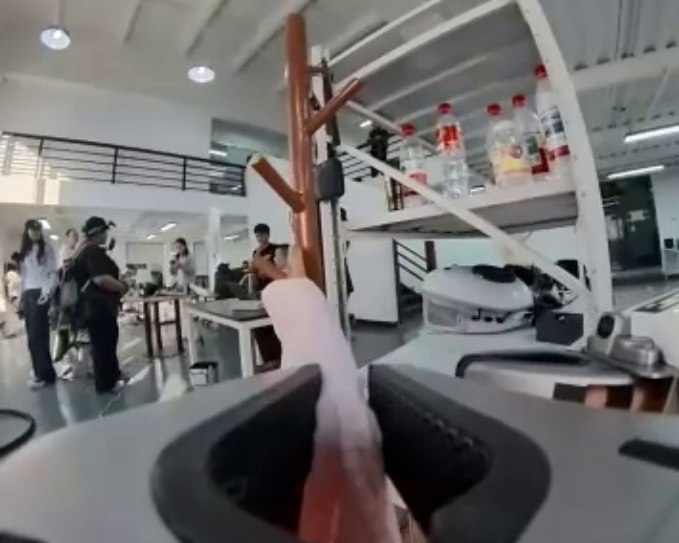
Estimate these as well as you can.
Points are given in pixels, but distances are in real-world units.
* **Euclidean distance point (591,190) to point (339,60):** 67.8 centimetres
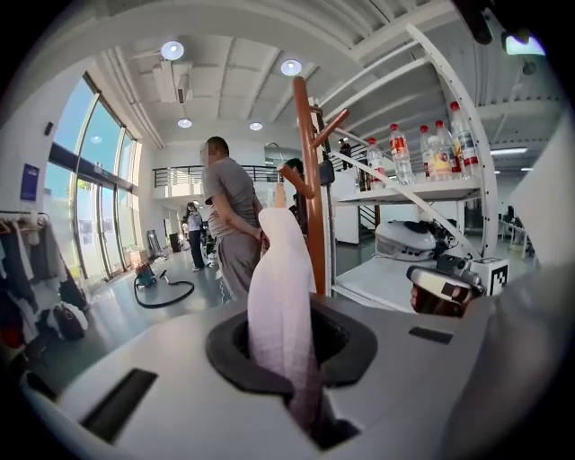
* **Euclidean distance point (287,314) to point (314,171):** 24.5 centimetres
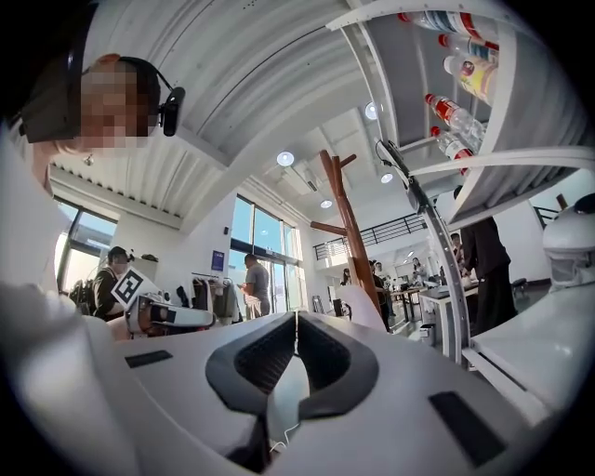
* **Euclidean distance point (197,265) to point (191,282):** 49.7 centimetres
